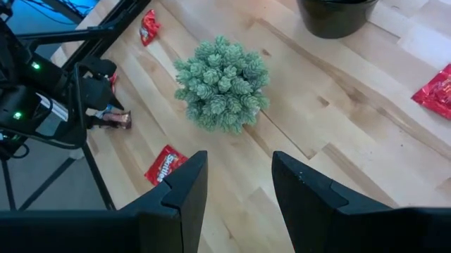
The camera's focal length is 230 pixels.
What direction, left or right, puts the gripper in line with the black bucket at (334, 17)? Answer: right
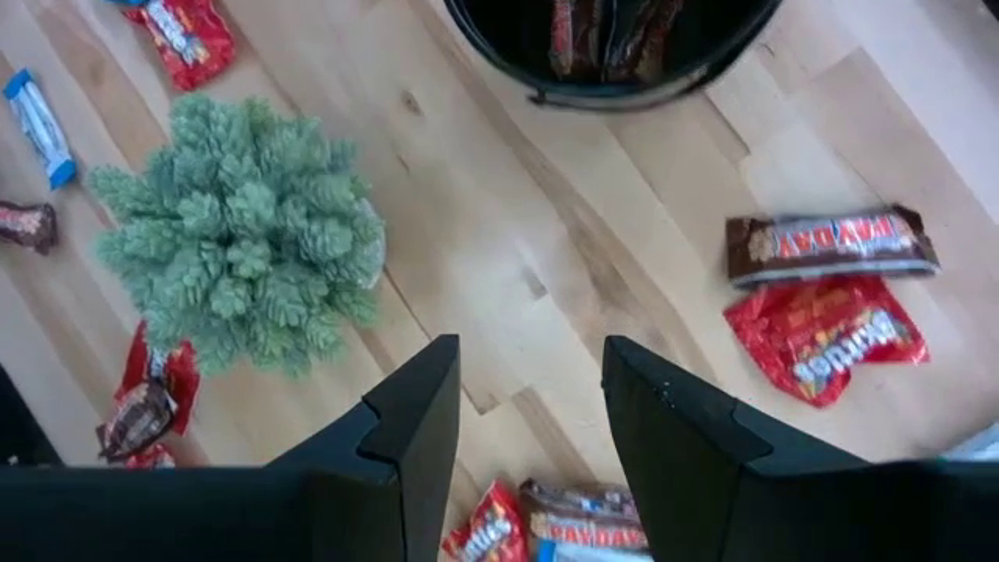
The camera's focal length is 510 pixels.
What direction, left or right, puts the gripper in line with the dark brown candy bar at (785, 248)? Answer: right
